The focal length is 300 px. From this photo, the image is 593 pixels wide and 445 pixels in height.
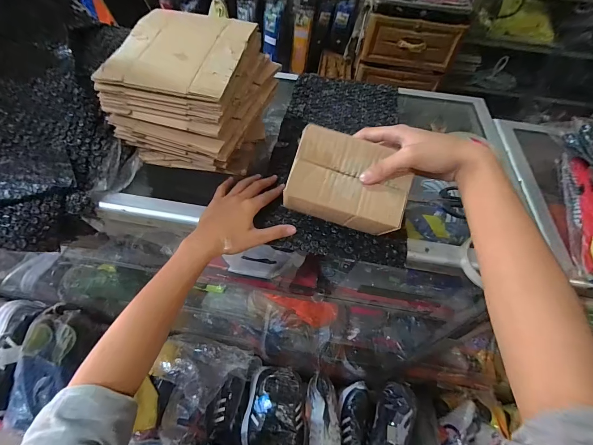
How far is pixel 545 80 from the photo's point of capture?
1593 millimetres

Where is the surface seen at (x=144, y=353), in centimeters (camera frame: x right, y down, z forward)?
(-16.8, 14.4, 31.6)

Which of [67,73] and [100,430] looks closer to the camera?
[100,430]

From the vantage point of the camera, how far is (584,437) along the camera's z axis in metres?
0.199

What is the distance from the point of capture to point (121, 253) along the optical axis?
57.3 cm

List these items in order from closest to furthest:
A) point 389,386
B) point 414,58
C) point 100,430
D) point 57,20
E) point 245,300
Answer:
point 100,430
point 57,20
point 245,300
point 389,386
point 414,58

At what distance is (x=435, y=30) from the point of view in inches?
52.92

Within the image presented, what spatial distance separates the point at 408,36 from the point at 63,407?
1.659 m

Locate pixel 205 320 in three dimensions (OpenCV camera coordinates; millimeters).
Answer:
(-281, 301, 894)

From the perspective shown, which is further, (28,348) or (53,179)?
(28,348)

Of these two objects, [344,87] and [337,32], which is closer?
[344,87]

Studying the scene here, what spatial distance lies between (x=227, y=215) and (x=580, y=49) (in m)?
1.973

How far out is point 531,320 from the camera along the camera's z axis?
0.256 meters

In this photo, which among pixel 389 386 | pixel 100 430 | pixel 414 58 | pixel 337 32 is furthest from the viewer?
pixel 337 32

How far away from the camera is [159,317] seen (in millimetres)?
329

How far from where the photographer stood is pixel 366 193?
1.082ft

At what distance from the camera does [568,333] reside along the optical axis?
0.247 metres

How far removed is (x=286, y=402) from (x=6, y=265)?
96.8cm

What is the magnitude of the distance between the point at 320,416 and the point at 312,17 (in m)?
1.843

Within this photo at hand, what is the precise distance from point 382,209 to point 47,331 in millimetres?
966

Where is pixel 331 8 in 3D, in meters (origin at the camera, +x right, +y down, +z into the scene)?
(0.181, -1.146, 1.643)

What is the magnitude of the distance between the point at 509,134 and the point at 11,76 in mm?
884

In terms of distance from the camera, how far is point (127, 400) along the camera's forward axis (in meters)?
0.289
